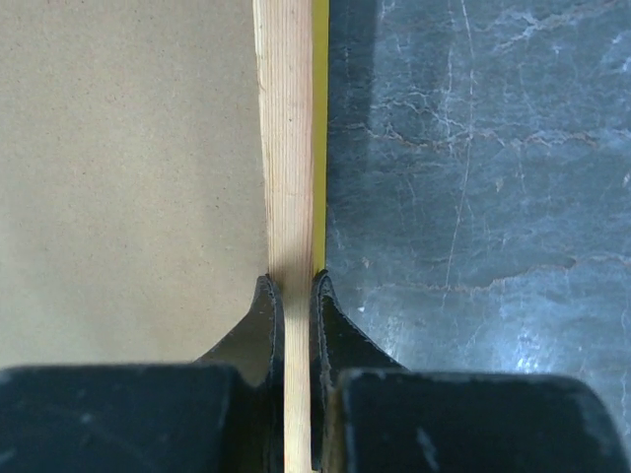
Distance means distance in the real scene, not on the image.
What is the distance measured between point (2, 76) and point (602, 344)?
0.253 meters

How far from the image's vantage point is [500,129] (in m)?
0.140

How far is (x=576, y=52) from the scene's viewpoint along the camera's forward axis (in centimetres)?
12.6

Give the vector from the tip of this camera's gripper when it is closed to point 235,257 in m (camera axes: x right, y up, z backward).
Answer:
(-0.027, 0.009, -0.024)

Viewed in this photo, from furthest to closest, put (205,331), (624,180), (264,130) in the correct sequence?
(205,331) → (624,180) → (264,130)

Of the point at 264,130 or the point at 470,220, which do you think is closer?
the point at 264,130

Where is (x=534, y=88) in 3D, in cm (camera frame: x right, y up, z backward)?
(6.8, 4.6, -13.3)

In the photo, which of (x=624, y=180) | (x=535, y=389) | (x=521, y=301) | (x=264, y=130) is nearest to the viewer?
(x=535, y=389)

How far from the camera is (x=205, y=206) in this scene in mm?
164

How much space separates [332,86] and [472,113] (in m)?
0.046

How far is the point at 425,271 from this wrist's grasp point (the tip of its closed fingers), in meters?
0.054

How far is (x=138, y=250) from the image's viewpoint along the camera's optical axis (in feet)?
0.583

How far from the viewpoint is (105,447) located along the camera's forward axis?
2.9 centimetres

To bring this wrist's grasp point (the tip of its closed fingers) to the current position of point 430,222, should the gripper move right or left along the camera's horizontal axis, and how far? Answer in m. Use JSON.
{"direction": "right", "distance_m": 0.048}

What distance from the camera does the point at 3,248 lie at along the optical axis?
188mm

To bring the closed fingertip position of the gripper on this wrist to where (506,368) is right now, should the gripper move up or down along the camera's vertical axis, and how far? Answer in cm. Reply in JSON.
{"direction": "down", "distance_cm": 4.1}

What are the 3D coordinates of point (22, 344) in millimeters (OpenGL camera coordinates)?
(-154, -57, -218)

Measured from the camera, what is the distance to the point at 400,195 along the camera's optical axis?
157 millimetres

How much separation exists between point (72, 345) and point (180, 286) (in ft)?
0.260

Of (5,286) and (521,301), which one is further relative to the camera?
(5,286)

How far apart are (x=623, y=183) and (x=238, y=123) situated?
0.131 m

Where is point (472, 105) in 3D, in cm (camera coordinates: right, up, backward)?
(5.1, 4.2, -13.8)

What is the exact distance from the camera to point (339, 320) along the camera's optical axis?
0.100 m

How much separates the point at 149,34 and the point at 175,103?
2.2 cm

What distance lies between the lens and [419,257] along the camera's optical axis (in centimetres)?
16.9

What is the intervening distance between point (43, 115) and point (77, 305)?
9.1 cm
